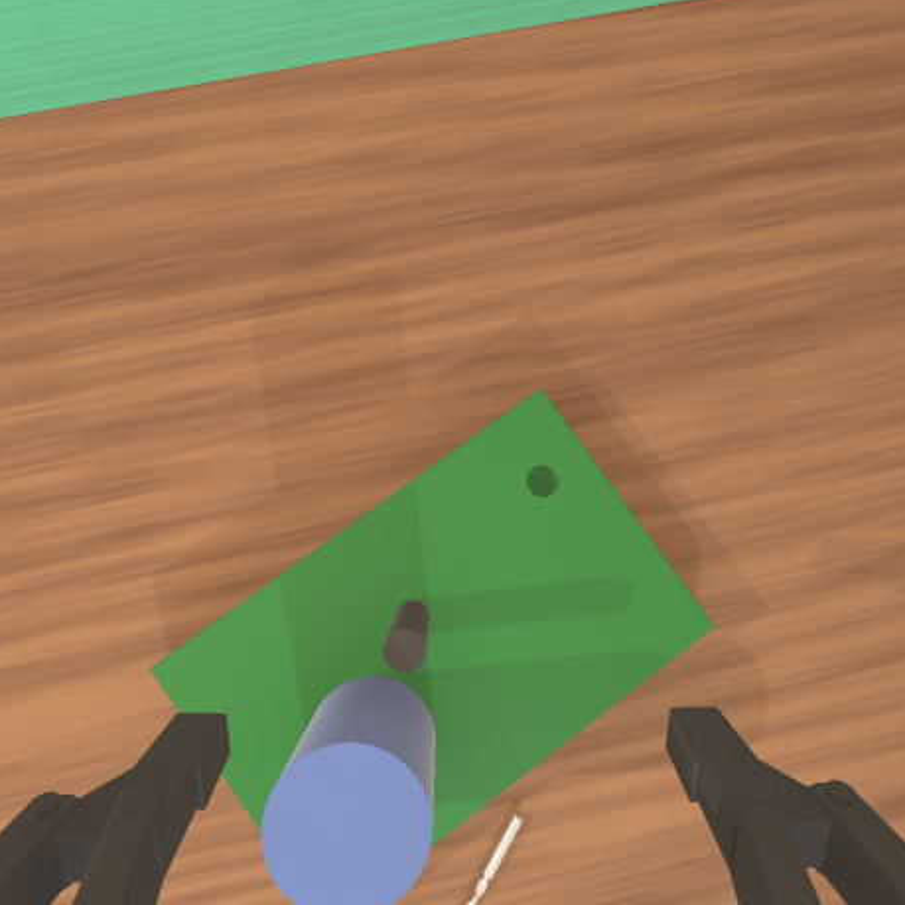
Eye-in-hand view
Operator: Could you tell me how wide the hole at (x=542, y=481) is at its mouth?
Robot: about 12 mm
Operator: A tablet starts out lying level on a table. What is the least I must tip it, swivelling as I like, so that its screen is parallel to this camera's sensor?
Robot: about 3°
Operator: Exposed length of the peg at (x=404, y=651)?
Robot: about 44 mm
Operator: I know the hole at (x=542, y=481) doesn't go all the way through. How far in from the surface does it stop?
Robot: about 6 mm
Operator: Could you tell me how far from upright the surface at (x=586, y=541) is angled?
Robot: about 90°
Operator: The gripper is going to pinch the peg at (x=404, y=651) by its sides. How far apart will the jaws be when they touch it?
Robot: about 13 mm
